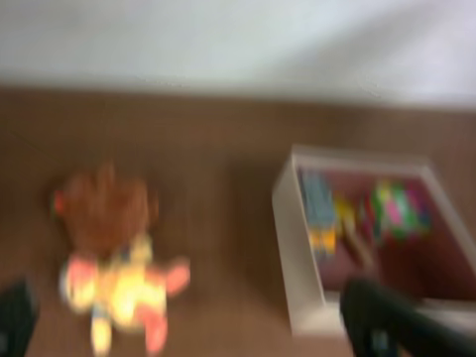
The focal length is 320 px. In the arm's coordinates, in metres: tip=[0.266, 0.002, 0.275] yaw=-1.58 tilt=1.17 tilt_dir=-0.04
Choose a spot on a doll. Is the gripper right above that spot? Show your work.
Doll: pixel (116, 259)
Going straight down, the gripper lands: below the image
Gap right in the image ≈ -0.063 m
Gap up in the image ≈ 0.133 m
Image right, in the arm's axes = (cos(yaw), sin(yaw)) = (cos(-1.58), sin(-1.58)) = (-0.009, -1.000)
Image up, in the arm's axes = (-sin(yaw), cos(yaw)) = (1.000, -0.009)
Move = gap right × image right + gap up × image up = -0.063 × (-0.009, -1.000) + 0.133 × (1.000, -0.009) = (0.134, 0.062) m
New position = tip + move = (0.266, 0.002) + (0.134, 0.062) = (0.400, 0.064) m
Distance to move = √(0.134² + 0.062²) = 0.148 m
Lined up (within 0.02 m)? 0.148 ≥ 0.02, so no
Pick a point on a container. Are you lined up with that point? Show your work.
Container: pixel (300, 247)
Going straight down, the gripper lands: below the image
Gap right in the image ≈ 0.143 m
Gap up in the image ≈ 0.141 m
Image right, in the arm's axes = (cos(yaw), sin(yaw)) = (cos(-1.58), sin(-1.58)) = (-0.009, -1.000)
Image up, in the arm's axes = (-sin(yaw), cos(yaw)) = (1.000, -0.009)
Move = gap right × image right + gap up × image up = 0.143 × (-0.009, -1.000) + 0.141 × (1.000, -0.009) = (0.140, -0.144) m
New position = tip + move = (0.266, 0.002) + (0.140, -0.144) = (0.406, -0.142) m
Distance to move = √(0.140² + (-0.144)²) = 0.201 m
Lined up (within 0.02 m)? 0.201 ≥ 0.02, so no
